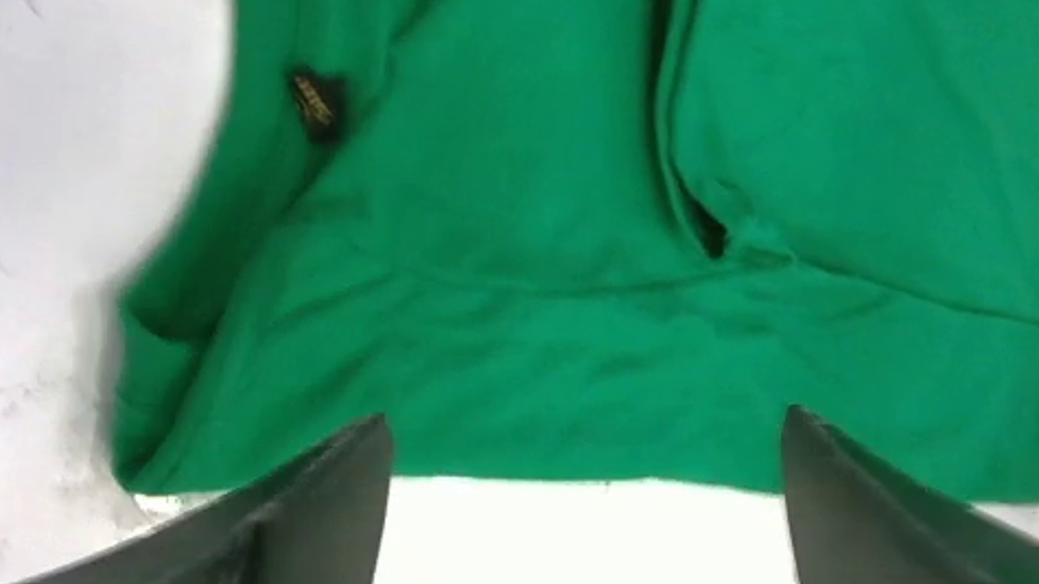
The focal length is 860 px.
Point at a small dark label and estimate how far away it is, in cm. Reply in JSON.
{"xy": [318, 95], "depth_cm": 21.8}
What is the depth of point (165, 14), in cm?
19.6
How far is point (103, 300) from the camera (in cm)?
20.1
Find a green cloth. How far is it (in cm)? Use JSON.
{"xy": [749, 106], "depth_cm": 32.5}
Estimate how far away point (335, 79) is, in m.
0.221
